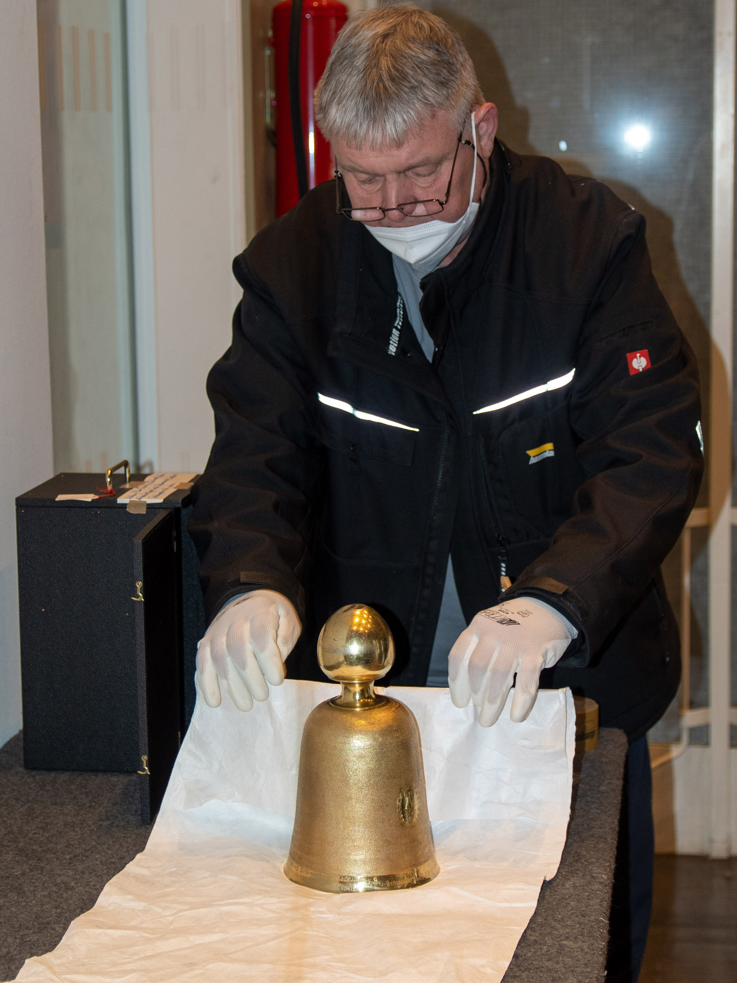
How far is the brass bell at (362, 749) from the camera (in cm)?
218.2
